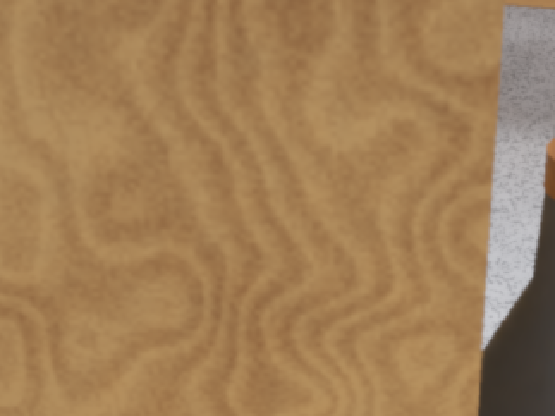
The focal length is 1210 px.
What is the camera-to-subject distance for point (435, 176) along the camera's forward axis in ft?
0.983

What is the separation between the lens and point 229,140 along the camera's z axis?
299 mm

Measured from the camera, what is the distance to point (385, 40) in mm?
282

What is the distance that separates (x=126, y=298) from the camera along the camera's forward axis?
327 millimetres

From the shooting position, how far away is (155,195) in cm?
30.9
